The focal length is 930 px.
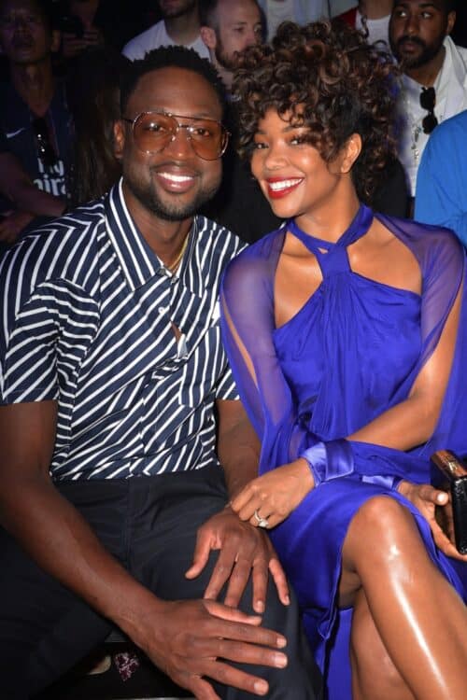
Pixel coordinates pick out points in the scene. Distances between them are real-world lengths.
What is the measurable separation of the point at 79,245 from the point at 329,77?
68 centimetres

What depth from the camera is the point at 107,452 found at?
80.0 inches

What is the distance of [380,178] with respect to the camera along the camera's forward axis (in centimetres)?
238

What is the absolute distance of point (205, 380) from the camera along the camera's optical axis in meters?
2.09

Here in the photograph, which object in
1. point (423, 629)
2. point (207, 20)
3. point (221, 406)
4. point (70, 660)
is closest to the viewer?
point (423, 629)

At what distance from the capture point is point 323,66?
6.86 ft

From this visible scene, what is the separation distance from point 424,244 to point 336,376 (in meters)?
0.37

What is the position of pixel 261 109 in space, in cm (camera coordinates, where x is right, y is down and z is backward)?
(6, -54, -209)

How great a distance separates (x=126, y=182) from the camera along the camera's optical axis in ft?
6.97

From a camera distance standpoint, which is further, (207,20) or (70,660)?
(207,20)

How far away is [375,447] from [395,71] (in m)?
0.93

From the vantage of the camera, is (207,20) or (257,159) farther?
(207,20)

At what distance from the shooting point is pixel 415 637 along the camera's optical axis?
5.08 feet

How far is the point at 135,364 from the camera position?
200 cm

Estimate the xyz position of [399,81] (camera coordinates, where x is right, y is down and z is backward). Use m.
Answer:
(0.41, -0.66, -2.29)

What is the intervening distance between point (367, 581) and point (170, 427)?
609 millimetres

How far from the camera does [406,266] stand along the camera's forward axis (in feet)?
6.84

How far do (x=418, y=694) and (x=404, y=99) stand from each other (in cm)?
307

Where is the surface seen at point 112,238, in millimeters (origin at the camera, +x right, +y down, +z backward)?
(-266, -245, -2035)

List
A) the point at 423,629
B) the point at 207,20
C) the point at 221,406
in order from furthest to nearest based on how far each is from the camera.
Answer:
the point at 207,20 > the point at 221,406 > the point at 423,629

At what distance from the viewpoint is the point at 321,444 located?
1905 millimetres

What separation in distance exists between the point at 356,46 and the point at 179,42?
8.87 ft
